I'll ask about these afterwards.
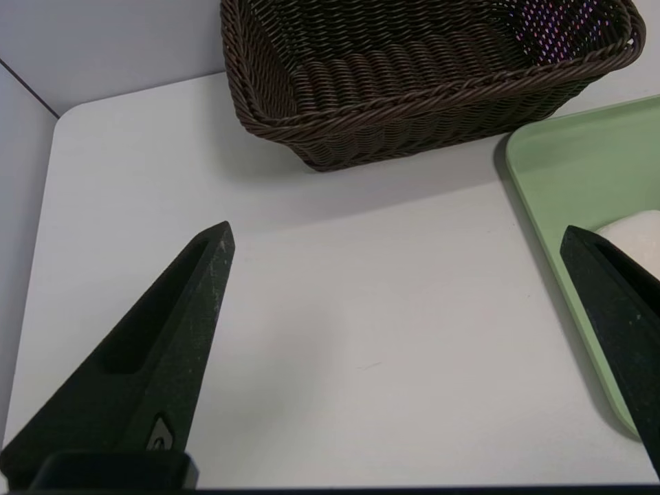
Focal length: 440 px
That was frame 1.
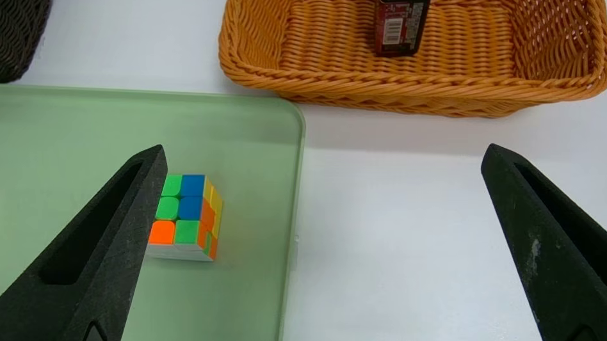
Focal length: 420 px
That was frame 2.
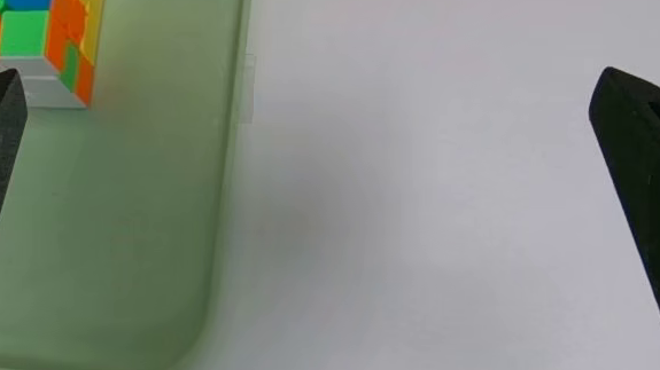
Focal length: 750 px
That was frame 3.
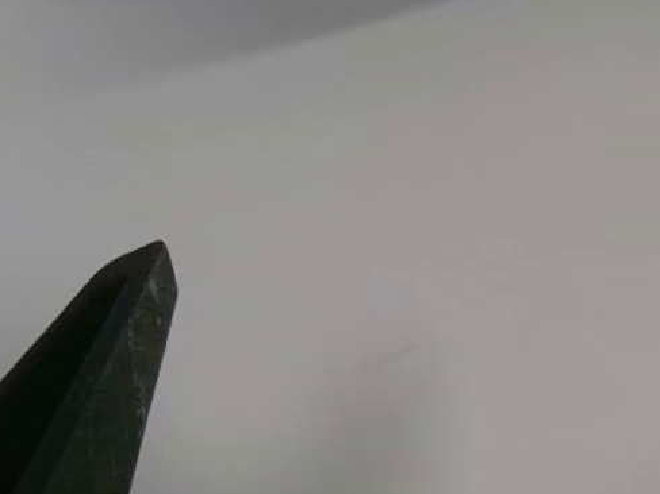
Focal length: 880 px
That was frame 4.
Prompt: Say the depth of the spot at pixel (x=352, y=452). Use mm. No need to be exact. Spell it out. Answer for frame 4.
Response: Two hundred seventy millimetres.

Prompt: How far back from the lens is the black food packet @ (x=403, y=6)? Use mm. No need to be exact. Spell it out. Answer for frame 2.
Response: Three hundred forty-eight millimetres.

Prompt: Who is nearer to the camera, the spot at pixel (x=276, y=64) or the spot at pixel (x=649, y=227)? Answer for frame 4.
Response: The spot at pixel (x=649, y=227).

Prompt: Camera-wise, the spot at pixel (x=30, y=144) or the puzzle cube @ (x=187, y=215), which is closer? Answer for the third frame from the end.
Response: The puzzle cube @ (x=187, y=215).

